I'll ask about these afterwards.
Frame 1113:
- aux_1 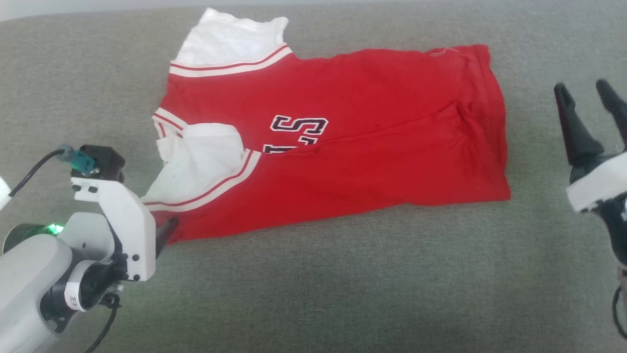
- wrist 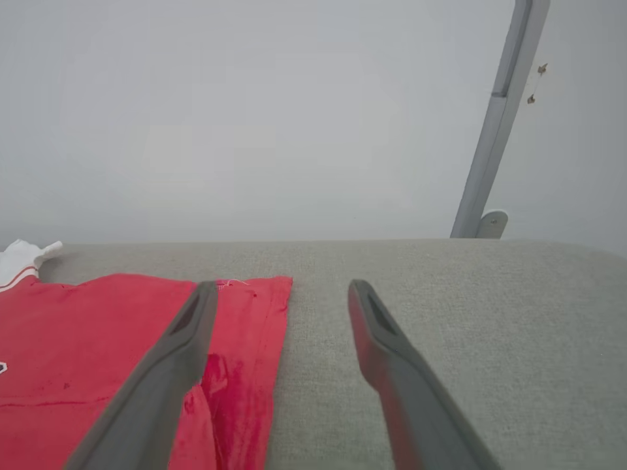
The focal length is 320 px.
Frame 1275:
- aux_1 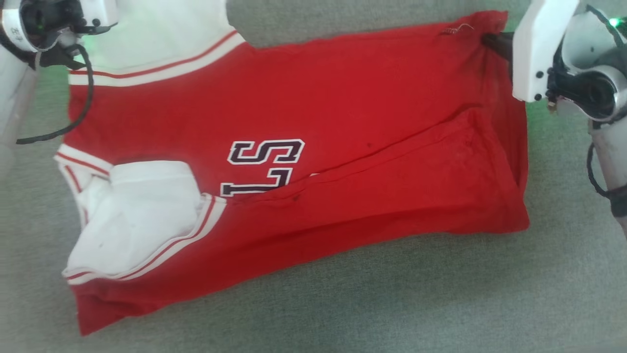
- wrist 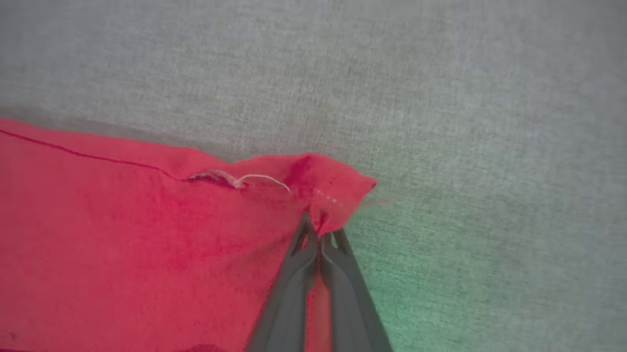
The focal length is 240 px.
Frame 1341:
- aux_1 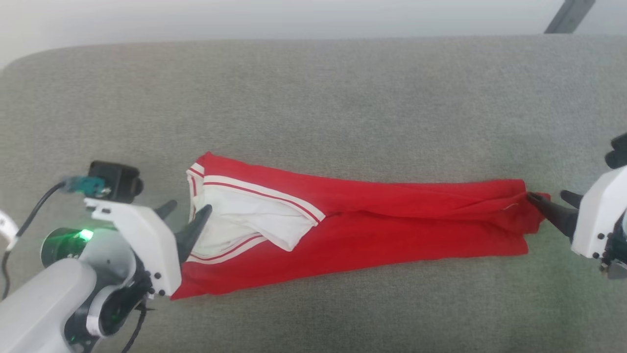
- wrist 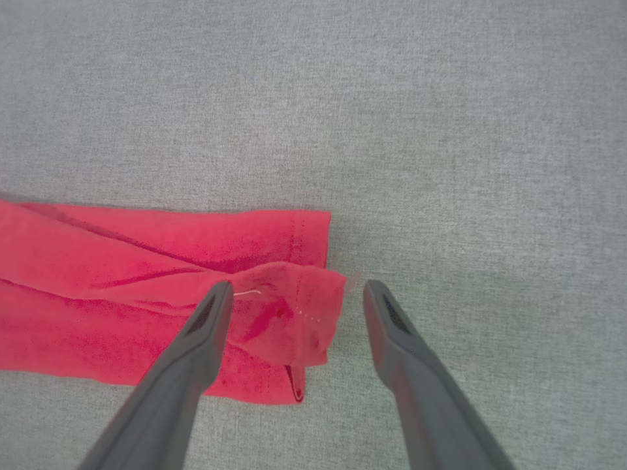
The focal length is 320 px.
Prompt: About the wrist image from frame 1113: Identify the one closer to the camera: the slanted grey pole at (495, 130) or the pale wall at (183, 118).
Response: The pale wall.

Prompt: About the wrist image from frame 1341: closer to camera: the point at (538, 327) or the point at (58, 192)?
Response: The point at (538, 327).

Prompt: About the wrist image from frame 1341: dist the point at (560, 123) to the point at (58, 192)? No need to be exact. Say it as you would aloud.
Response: Twenty-nine centimetres.

